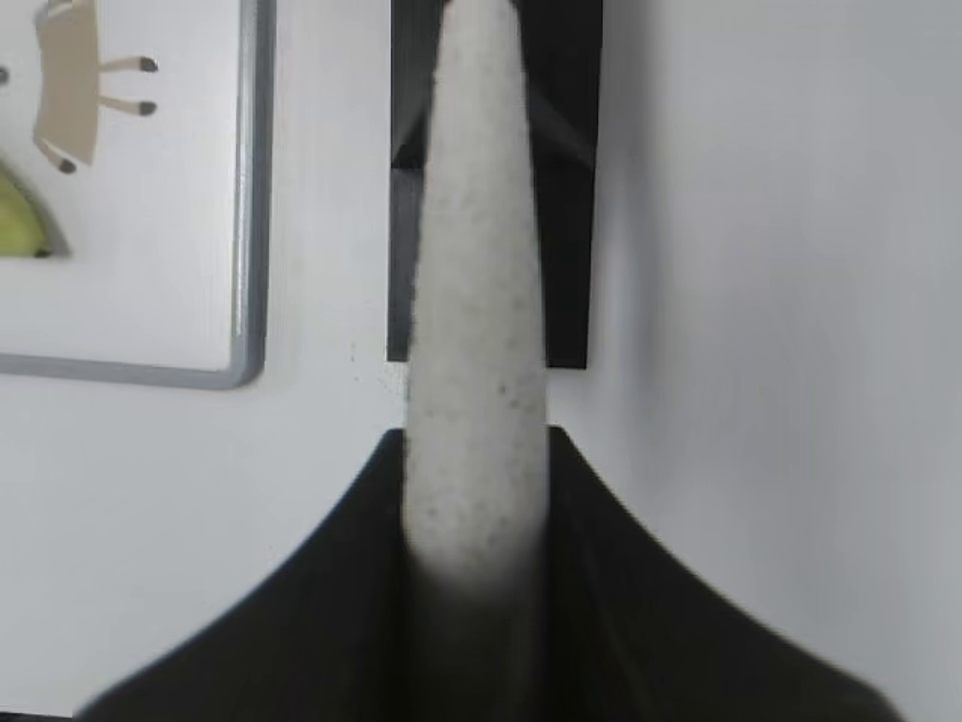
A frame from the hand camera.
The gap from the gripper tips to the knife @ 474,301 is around 4.4 centimetres.
